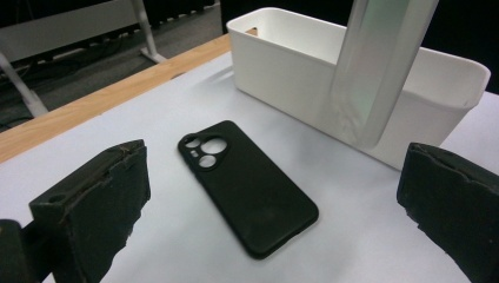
The black phone case at pixel (247, 185) is approximately 3.0 inches in width.
The actual distance between the white rectangular bin at pixel (283, 64) and the table at pixel (343, 188) is close to 6.0 inches.
The z-distance from the camera to the table at pixel (343, 188) is 10.3 inches.
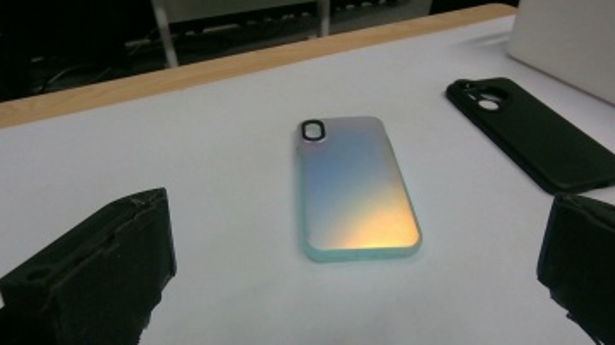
The iridescent phone case at pixel (353, 189) is approximately 3.0 inches in width.
The z-distance from the camera to the iridescent phone case at pixel (353, 189) is 10.4 inches.
